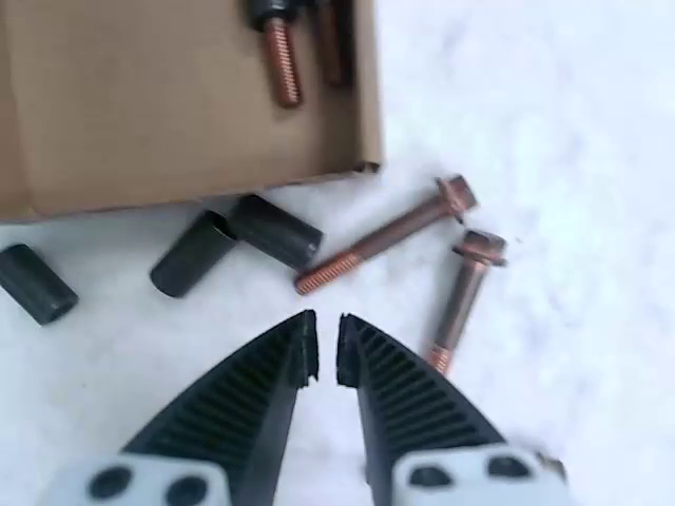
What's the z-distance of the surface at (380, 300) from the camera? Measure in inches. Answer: About 7.4 inches.
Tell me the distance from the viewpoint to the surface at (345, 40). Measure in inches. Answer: About 6.8 inches.
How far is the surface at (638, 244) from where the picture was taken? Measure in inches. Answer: About 6.7 inches.
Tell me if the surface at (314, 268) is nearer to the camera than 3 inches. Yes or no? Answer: No.
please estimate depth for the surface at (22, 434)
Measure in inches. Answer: About 8.5 inches.
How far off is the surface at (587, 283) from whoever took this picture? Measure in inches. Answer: About 6.9 inches.
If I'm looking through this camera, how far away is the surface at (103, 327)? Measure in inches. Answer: About 8.1 inches.
